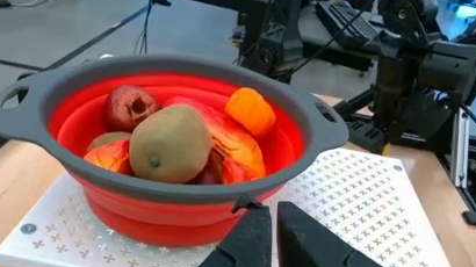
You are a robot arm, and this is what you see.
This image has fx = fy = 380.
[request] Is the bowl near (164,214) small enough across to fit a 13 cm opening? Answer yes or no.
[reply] No
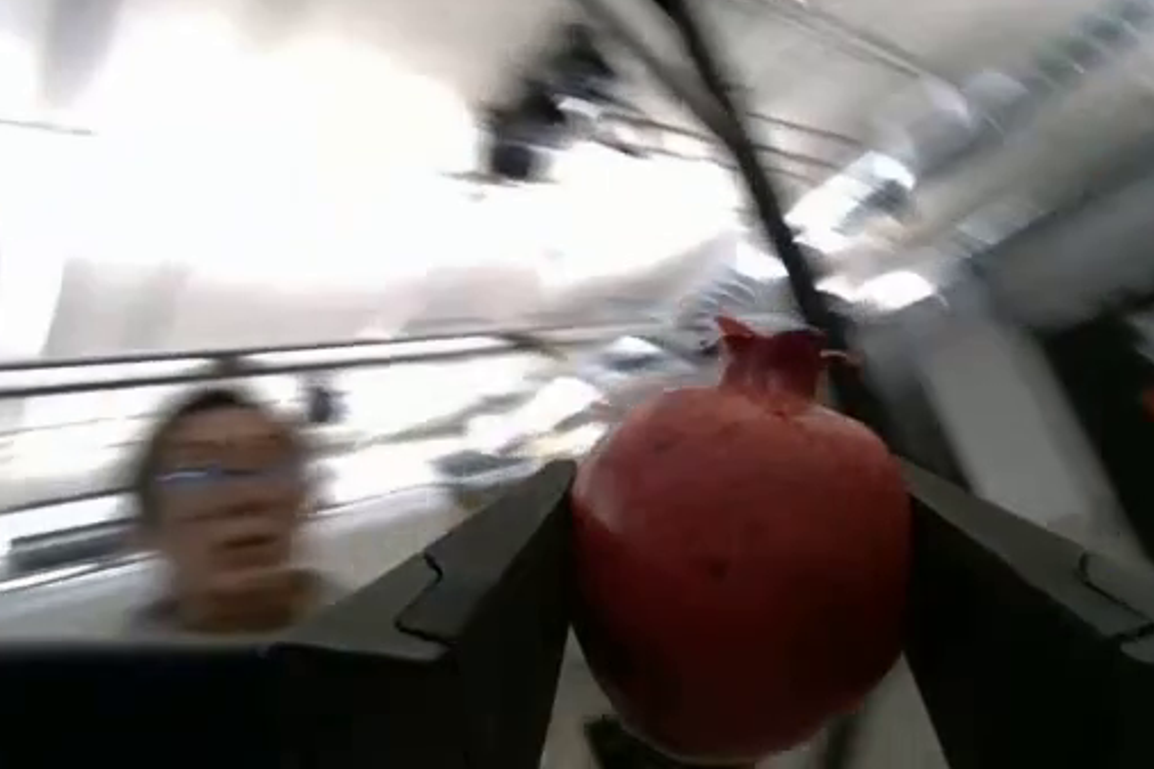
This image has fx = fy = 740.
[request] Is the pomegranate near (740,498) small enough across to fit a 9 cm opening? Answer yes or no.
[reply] Yes
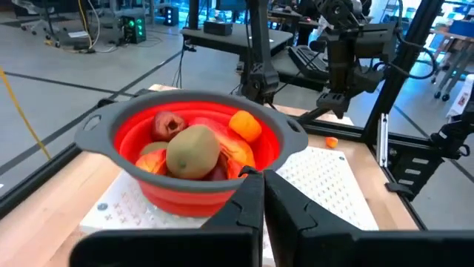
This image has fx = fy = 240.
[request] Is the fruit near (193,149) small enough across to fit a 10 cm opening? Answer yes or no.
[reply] Yes
